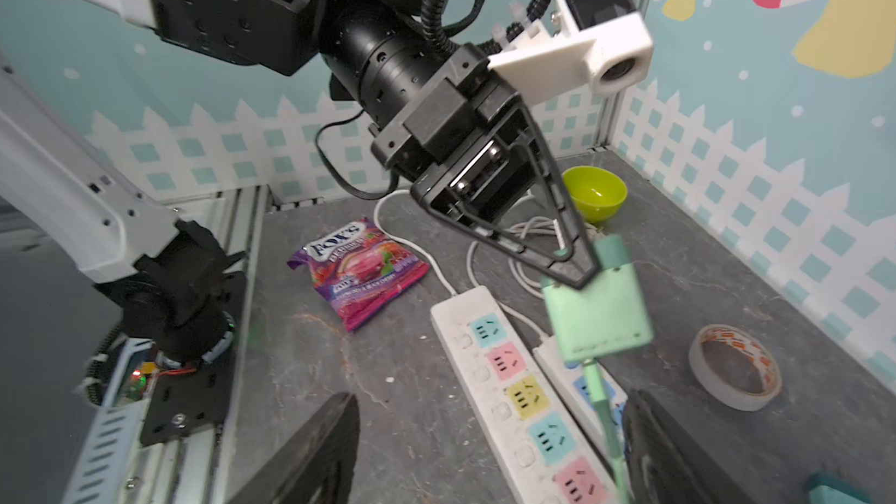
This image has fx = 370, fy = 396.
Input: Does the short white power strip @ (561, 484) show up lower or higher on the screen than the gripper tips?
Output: lower
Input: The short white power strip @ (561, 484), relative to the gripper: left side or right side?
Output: right
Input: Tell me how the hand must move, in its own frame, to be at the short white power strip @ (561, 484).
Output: right: 59 millimeters; down: 256 millimeters; forward: 128 millimeters
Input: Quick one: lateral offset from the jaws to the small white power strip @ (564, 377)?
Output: right: 76 millimeters
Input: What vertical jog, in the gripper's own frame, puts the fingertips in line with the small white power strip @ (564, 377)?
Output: down: 239 millimeters
